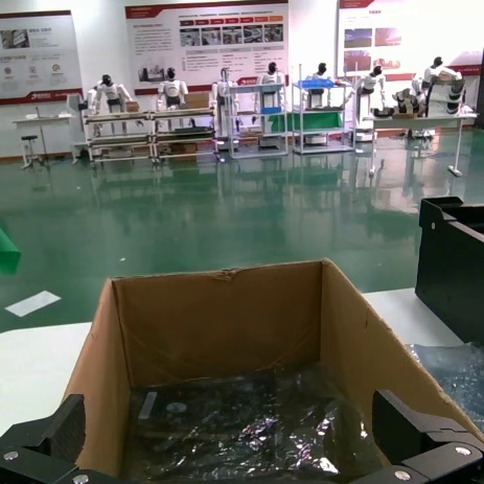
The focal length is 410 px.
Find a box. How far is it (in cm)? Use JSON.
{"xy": [179, 327], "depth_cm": 45.8}
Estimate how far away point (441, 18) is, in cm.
644.4
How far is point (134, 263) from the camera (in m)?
2.929
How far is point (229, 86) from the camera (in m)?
6.423
